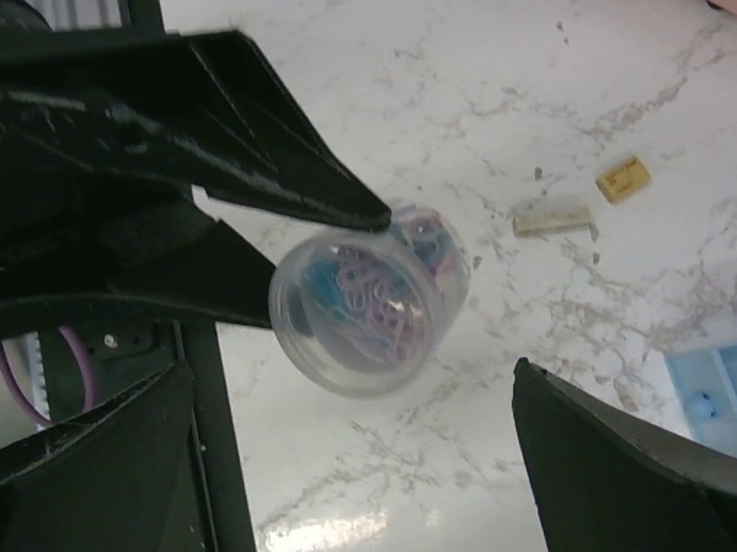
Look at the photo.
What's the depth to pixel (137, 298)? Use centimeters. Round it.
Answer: 19 centimeters
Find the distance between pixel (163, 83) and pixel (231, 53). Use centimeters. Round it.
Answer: 3 centimeters
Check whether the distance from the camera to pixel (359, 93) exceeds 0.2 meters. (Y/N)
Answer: Y
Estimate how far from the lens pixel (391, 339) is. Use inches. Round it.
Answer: 7 inches
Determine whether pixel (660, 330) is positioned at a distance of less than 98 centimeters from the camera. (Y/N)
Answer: Y
